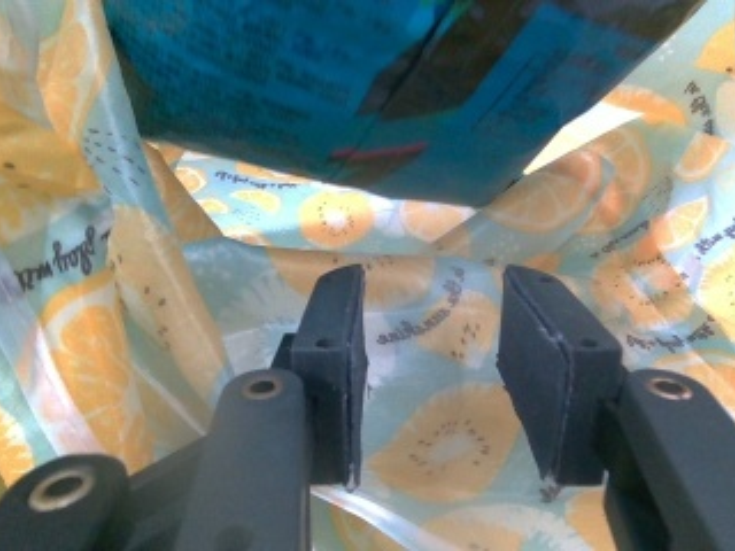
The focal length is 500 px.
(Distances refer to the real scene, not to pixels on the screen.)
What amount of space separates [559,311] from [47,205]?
91 mm

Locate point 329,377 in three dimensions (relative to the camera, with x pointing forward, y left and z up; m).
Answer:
(0.074, 0.005, -0.015)

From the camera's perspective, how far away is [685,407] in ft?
0.21

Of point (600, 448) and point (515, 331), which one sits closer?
point (600, 448)

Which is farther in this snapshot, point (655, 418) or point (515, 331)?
point (515, 331)

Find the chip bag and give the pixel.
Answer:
[364, 79]

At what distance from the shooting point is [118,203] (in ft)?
0.31

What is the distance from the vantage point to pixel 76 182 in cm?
9.1

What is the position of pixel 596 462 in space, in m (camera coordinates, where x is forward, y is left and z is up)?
(0.075, -0.035, -0.029)

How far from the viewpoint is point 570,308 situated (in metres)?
0.08

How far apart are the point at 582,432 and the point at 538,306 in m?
0.02

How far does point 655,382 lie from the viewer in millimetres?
69

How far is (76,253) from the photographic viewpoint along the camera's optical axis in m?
0.09

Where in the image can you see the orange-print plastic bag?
[710,276]

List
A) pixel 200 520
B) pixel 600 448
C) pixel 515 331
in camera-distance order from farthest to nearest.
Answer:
pixel 515 331, pixel 600 448, pixel 200 520

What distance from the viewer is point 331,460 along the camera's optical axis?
0.08 metres

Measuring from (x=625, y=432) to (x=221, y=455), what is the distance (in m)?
0.05

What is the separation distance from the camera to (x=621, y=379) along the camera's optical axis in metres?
0.07
